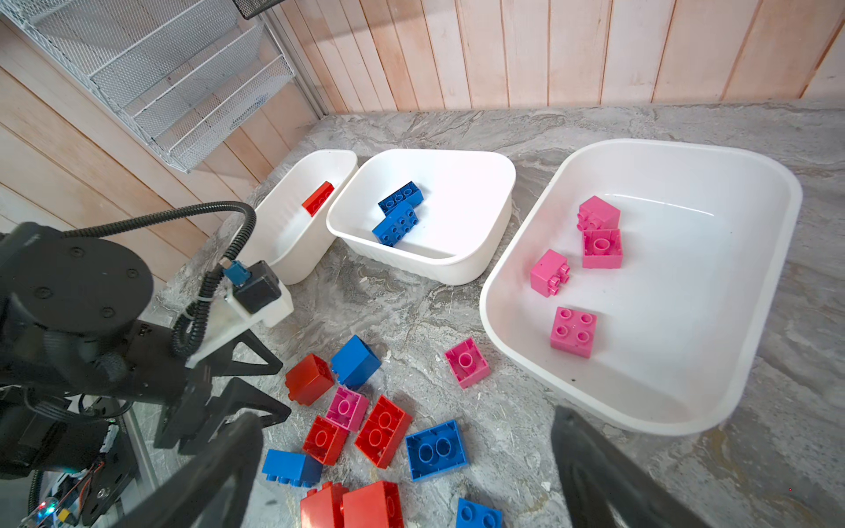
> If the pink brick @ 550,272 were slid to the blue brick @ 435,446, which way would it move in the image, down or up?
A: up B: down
B: down
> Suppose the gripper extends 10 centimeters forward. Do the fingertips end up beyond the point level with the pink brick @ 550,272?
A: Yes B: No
B: No
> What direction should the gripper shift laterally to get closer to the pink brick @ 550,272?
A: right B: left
A: right
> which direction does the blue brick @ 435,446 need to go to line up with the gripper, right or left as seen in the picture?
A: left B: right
A: left
